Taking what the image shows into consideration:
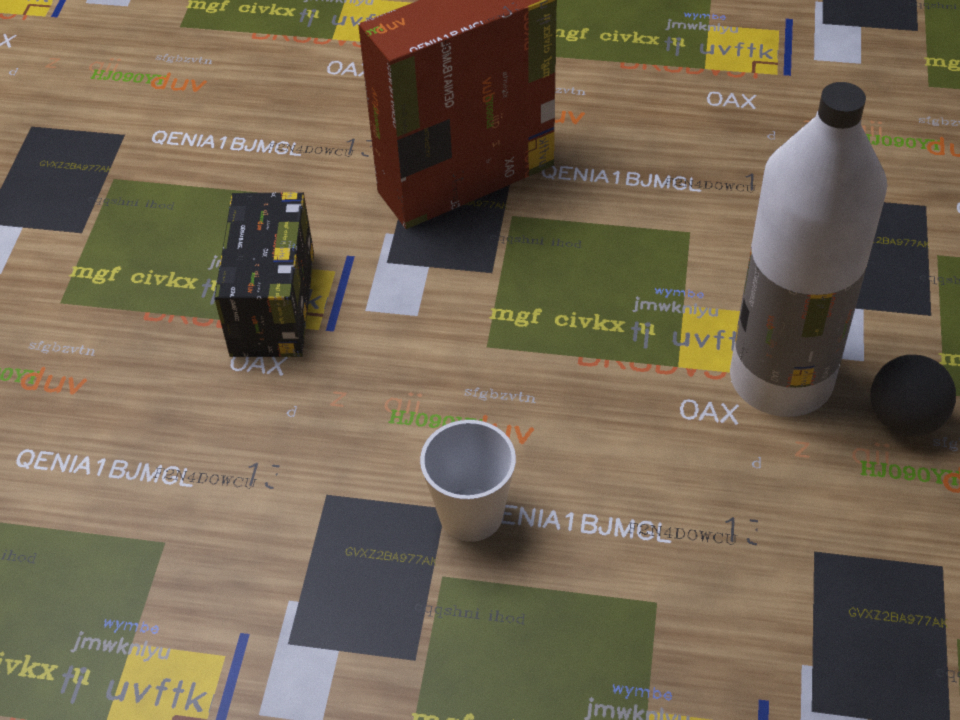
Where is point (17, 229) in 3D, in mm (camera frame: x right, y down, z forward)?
(-434, -122, 1375)

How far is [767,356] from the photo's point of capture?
116.7cm

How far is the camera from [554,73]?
1316 mm

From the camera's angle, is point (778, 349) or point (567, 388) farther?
point (567, 388)

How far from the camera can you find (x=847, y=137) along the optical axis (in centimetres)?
100.9

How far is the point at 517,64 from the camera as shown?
50.53 inches

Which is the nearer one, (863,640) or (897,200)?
(863,640)

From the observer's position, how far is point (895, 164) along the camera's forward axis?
1.397 m

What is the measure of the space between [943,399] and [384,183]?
53.5cm

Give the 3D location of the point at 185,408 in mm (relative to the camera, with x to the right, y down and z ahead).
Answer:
(-249, 41, 1239)

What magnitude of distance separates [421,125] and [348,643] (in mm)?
455

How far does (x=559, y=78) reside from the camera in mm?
1486

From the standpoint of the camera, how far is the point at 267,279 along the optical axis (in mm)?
1220

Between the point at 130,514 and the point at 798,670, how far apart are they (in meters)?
0.534

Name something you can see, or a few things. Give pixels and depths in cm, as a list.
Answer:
- ball (913,395): 115.4 cm
- cup (469,471): 116.3 cm

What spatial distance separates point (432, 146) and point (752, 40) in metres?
0.413

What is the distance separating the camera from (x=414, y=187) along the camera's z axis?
1.326 metres

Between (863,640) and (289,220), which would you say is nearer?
(863,640)
